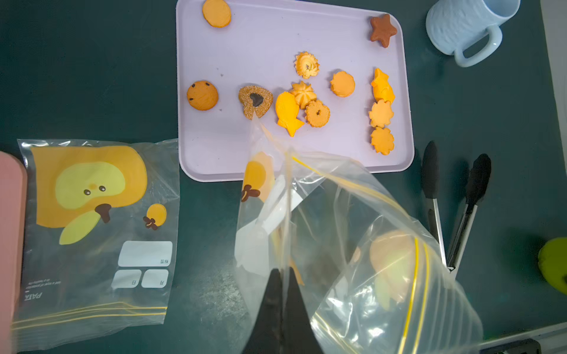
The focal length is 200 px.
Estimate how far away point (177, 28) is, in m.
0.287
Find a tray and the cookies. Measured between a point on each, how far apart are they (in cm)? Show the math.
Tray: at (245, 46), depth ≈ 30.9 cm
Cookies: at (317, 114), depth ≈ 32.0 cm
Offset in the image plane ≈ 14.9 cm
Depth offset = 32.0 - 30.9 = 1.1 cm
Distance = √(offset in the image plane² + depth offset²) = √(14.9² + 1.1²) = 14.9 cm
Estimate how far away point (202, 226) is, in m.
0.278
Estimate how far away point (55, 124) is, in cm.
25.5
